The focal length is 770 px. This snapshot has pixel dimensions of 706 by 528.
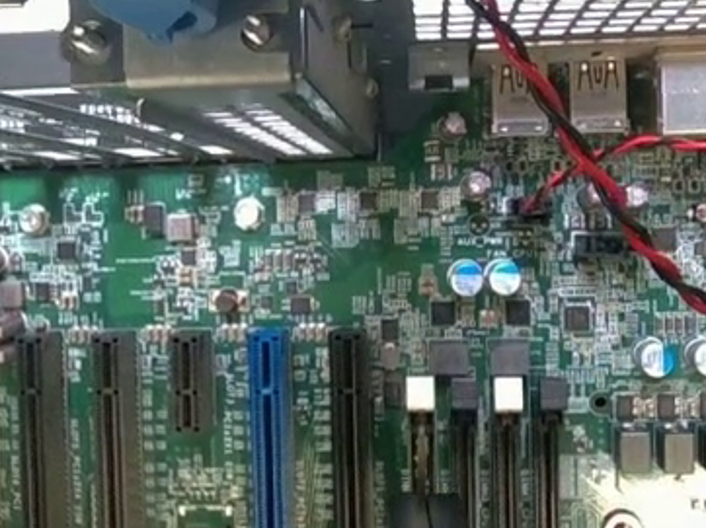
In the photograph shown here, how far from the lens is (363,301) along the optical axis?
20.0 centimetres

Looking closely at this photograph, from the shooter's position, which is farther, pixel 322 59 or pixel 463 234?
pixel 463 234

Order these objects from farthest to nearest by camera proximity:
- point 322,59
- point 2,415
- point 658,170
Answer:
point 2,415
point 658,170
point 322,59

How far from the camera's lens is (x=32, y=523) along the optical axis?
0.664ft

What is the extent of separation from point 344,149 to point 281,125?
1.95 inches

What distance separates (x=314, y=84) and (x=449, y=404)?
12.0 cm

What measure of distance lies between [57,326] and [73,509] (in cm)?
4.9

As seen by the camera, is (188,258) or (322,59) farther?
(188,258)

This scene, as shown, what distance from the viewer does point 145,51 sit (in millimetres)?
88

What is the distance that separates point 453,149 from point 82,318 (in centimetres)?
10.8

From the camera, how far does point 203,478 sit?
207 mm

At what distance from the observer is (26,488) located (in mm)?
202

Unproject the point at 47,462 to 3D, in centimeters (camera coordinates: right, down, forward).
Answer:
(-7.9, 5.2, 20.3)

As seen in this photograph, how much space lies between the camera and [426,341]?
0.198 meters

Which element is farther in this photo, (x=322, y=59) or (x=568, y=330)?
(x=568, y=330)

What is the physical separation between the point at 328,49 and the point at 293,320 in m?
0.104

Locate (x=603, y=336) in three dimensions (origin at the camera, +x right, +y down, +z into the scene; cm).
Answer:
(6.3, 1.8, 19.4)

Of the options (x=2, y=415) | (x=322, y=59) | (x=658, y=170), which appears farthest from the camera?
(x=2, y=415)

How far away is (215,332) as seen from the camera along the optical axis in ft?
0.669

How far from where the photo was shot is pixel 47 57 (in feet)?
0.303

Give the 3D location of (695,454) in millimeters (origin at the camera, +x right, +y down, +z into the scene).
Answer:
(85, 47, 190)

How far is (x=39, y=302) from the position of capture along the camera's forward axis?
20.8 centimetres

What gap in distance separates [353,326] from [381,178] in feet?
0.128
